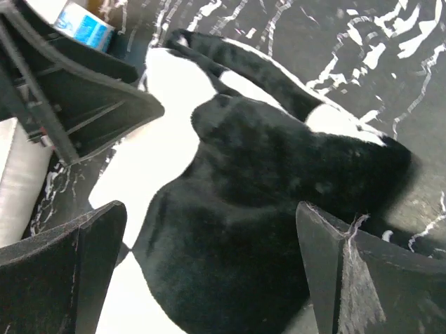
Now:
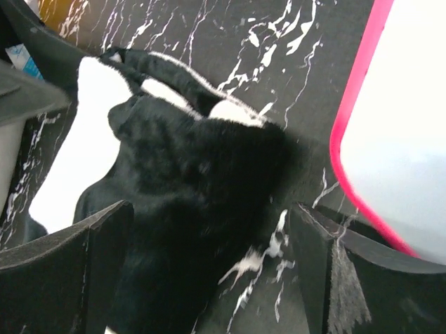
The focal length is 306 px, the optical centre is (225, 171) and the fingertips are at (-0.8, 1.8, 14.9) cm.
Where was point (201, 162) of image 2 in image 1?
[319, 180]
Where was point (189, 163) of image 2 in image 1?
[303, 179]
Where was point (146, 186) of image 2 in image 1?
[239, 195]
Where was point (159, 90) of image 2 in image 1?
[247, 88]
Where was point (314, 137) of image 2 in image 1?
[430, 155]
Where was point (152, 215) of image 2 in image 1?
[249, 227]
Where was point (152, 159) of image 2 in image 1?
[252, 169]
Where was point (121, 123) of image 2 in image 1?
[213, 126]
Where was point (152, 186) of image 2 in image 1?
[246, 196]
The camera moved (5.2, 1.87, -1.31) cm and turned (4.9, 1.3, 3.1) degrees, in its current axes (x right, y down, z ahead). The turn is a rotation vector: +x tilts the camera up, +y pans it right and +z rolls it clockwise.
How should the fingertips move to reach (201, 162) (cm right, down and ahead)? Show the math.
Same point in image 1: (319, 180)
Lens distortion: small
Corrected for the turn = (319, 180) rotated by (-4.9, -1.3, -3.1) degrees = (313, 201)
Disparity in x = 313 − 201 = 112 px
Pixels from centre = 313 − 225 = 88 px
Depth = (focal length × move right − pixels from centre × move ahead) ÷ disparity = (306 × 5.2 − 88 × (-1.31)) ÷ 112 = (1591.2 − (-115.28)) ÷ 112 = 1706.48 ÷ 112 = 15.2 cm
Right of the camera = (x − centre x) × depth ÷ focal length = (201 − 225) × 15.2 ÷ 306 = -1.2 cm
Down from the camera = (y − centre y) × depth ÷ focal length = (162 − 171) × 15.2 ÷ 306 = -0.4 cm
From the fingertips = (right, down, depth) − fingertips = (-1.2, -0.4, 15.2) − (-0.8, 1.8, 14.9) = (-0.4, -2.2, 0.3) cm
Would the fingertips close on that exact spot? no
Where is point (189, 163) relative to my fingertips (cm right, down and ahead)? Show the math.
Same point in image 1: (303, 179)
Lens distortion: small
Corrected for the turn = (303, 179) rotated by (-4.9, -1.3, -3.1) degrees = (297, 201)
Disparity in x = 297 − 189 = 108 px
Pixels from centre = 297 − 225 = 72 px
Depth = (focal length × move right − pixels from centre × move ahead) ÷ disparity = (306 × 5.2 − 72 × (-1.31)) ÷ 108 = (1591.2 − (-94.32)) ÷ 108 = 1685.52 ÷ 108 = 15.6 cm
Right of the camera = (x − centre x) × depth ÷ focal length = (189 − 225) × 15.6 ÷ 306 = -1.8 cm
Down from the camera = (y − centre y) × depth ÷ focal length = (163 − 171) × 15.6 ÷ 306 = -0.4 cm
From the fingertips = (right, down, depth) − fingertips = (-1.8, -0.4, 15.6) − (-0.8, 1.8, 14.9) = (-1.0, -2.2, 0.7) cm
Would the fingertips close on that exact spot? no
